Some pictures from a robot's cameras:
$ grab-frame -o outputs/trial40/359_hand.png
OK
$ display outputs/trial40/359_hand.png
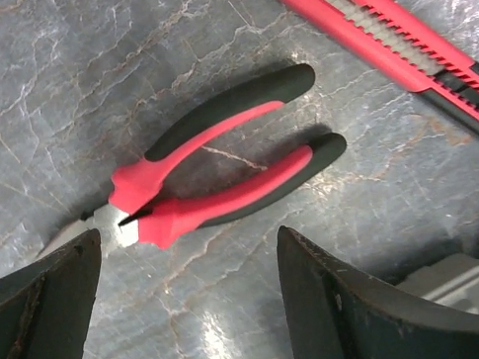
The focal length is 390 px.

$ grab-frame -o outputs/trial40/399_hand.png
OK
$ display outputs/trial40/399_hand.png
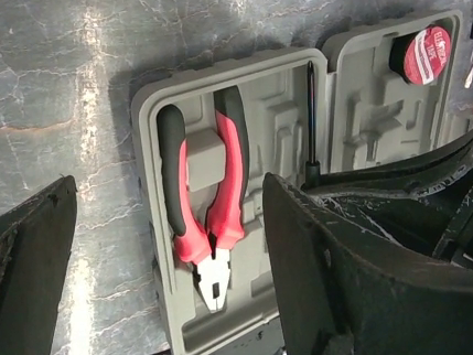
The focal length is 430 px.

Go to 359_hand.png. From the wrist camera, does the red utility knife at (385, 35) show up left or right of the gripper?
right
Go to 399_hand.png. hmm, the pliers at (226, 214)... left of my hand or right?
right
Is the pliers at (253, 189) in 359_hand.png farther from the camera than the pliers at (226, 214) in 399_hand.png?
No.
